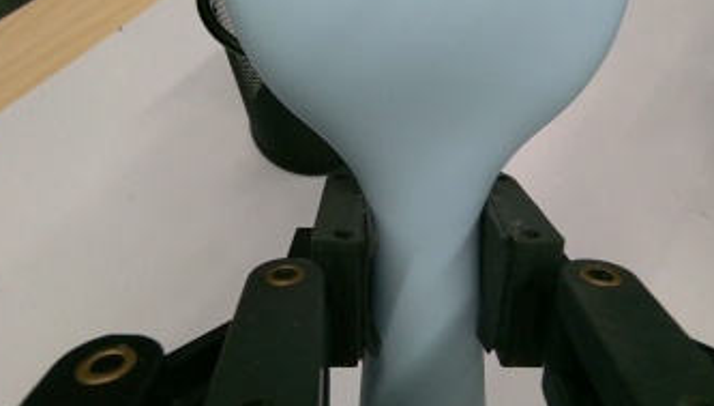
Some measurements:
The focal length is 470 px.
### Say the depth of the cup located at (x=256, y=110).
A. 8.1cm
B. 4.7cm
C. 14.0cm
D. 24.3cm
D. 24.3cm

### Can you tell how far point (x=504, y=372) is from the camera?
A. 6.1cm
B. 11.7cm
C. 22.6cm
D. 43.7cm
C. 22.6cm

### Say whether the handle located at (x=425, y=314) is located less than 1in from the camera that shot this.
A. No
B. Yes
A. No

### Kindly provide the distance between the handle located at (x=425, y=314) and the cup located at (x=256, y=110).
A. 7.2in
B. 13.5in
A. 7.2in

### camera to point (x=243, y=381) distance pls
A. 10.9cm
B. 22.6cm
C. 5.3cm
C. 5.3cm

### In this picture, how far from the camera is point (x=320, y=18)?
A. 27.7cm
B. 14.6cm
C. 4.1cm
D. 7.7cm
D. 7.7cm

